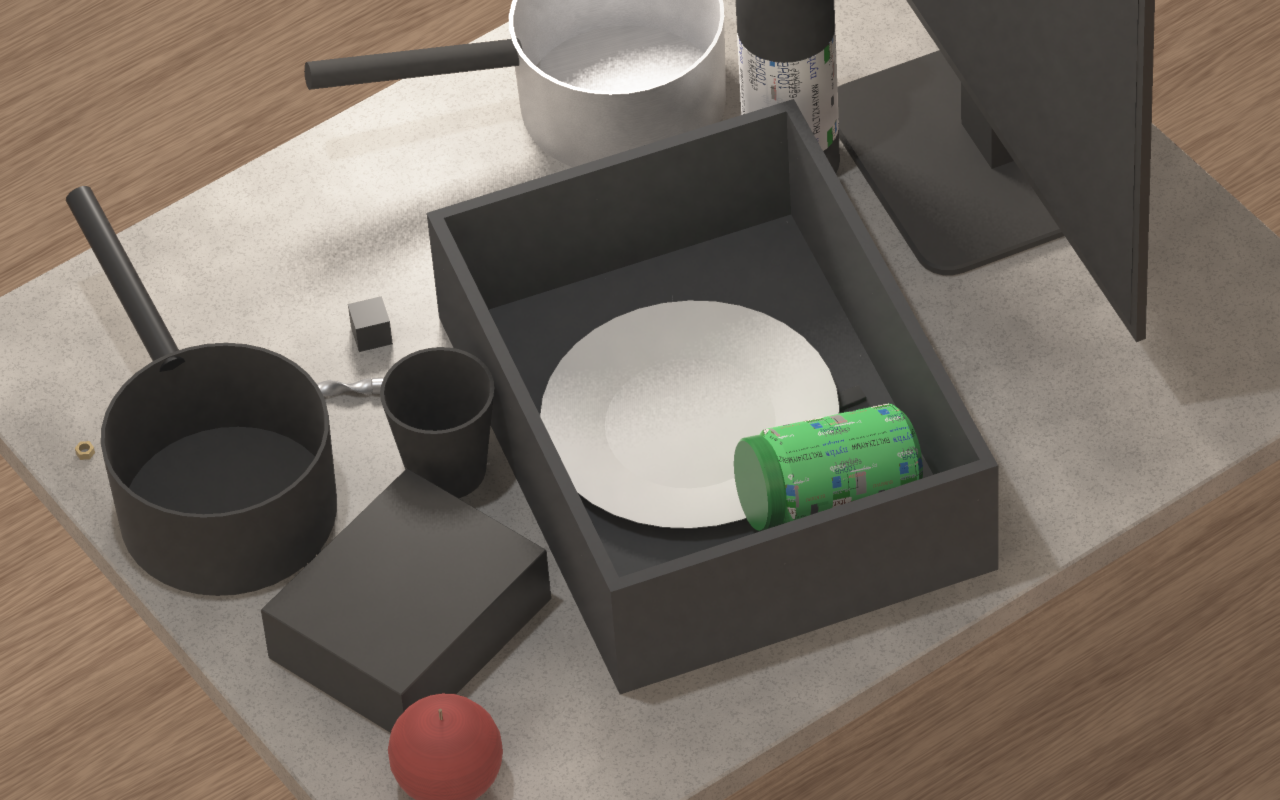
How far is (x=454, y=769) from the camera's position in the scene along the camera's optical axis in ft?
12.914

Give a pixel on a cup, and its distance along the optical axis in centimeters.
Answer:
(441, 416), 419.5 centimeters

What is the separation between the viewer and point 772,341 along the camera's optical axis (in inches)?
167.03

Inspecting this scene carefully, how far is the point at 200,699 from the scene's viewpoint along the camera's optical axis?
4.914 m

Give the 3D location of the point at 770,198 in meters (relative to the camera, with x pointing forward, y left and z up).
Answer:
(4.323, -0.102, 0.157)

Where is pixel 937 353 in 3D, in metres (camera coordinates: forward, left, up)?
(4.247, -0.228, 0.036)

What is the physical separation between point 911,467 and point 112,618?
1125 millimetres

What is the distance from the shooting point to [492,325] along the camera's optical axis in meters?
4.129

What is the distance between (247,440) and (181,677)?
2.463ft

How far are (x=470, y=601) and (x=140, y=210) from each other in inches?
53.38

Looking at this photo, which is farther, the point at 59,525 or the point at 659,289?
the point at 59,525

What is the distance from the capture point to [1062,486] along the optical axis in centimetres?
415.5

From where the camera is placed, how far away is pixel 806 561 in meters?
4.015

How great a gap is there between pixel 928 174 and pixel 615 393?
1.069ft

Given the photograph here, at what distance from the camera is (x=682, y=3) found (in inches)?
175.03

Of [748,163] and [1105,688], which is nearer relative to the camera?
[748,163]

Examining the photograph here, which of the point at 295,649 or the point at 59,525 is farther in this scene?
the point at 59,525

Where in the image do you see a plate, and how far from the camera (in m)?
[678, 407], 4.216 m

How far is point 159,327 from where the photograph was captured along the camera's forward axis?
4.173 m
